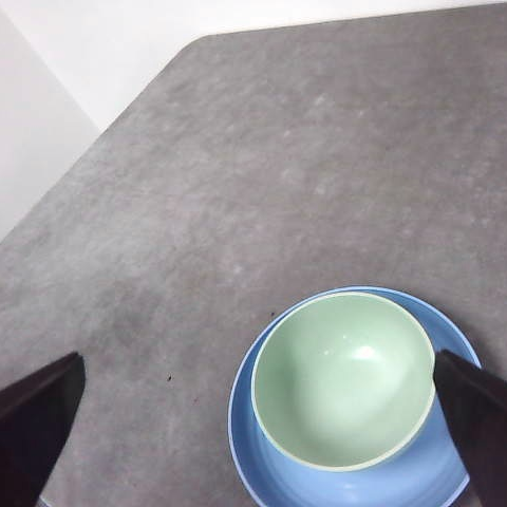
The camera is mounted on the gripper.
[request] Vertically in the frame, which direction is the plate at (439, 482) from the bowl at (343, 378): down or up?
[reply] down
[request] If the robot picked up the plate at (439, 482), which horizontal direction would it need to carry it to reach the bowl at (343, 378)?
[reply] left
